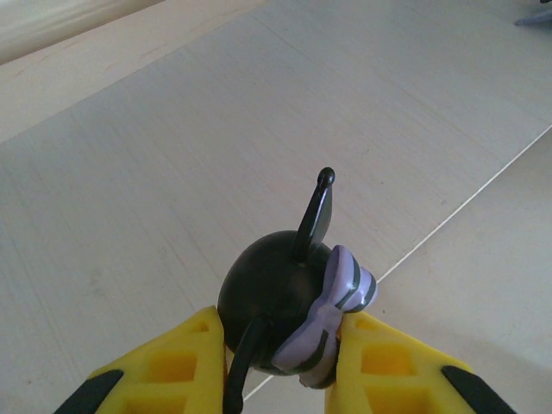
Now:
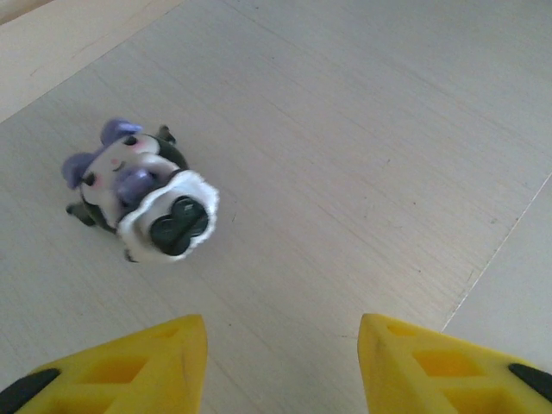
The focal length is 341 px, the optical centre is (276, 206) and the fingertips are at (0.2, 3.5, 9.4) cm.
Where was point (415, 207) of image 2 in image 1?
[382, 185]
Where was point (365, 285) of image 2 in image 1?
[333, 235]
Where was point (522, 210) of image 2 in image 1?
[468, 197]
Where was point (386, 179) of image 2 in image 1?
[363, 163]
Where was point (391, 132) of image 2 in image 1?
[374, 130]
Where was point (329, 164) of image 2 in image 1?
[321, 148]
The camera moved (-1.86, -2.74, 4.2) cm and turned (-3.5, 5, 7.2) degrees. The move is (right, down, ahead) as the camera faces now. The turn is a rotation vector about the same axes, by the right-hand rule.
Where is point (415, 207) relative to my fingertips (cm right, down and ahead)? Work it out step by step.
Match in image 1: (382, 185)
Lens distortion: small
Corrected for the turn = (382, 185) rotated by (3.5, -5, -7.2) degrees = (346, 154)
Shift in x = 346 − 415 = -69 px
Pixels from centre = 346 − 276 = 70 px
Depth = (focal length × move right − pixels from centre × move ahead) ÷ shift = (341 × (-1.86) − 70 × 4.2) ÷ (-69) = (-634.26 − 294) ÷ (-69) = -928.26 ÷ (-69) = 13.5 cm
Right of the camera = (x − centre x) × depth ÷ focal length = (415 − 276) × 13.5 ÷ 341 = 5.5 cm
Down from the camera = (y − centre y) × depth ÷ focal length = (207 − 206) × 13.5 ÷ 341 = 0.0 cm
From the fingertips = (right, down, depth) − fingertips = (5.5, 0.0, 13.5) − (0.2, 3.5, 9.4) = (5.3, -3.5, 4.1) cm
Would closing now pinch that exact spot? no
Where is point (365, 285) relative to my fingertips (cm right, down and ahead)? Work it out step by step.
Match in image 1: (333, 235)
Lens distortion: small
Corrected for the turn = (333, 235) rotated by (3.5, -5, -7.2) degrees = (305, 209)
Shift in y = 209 − 285 = -76 px
Pixels from centre = 209 − 206 = 3 px
Depth = (focal length × move down − pixels from centre × move ahead) ÷ shift = (341 × (-2.74) − 3 × 4.2) ÷ (-76) = (-934.34 − 12.6) ÷ (-76) = -946.94 ÷ (-76) = 12.5 cm
Right of the camera = (x − centre x) × depth ÷ focal length = (365 − 276) × 12.5 ÷ 341 = 3.3 cm
Down from the camera = (y − centre y) × depth ÷ focal length = (285 − 206) × 12.5 ÷ 341 = 2.9 cm
From the fingertips = (right, down, depth) − fingertips = (3.3, 2.9, 12.5) − (0.2, 3.5, 9.4) = (3.1, -0.6, 3.1) cm
Would closing now pinch that exact spot? no
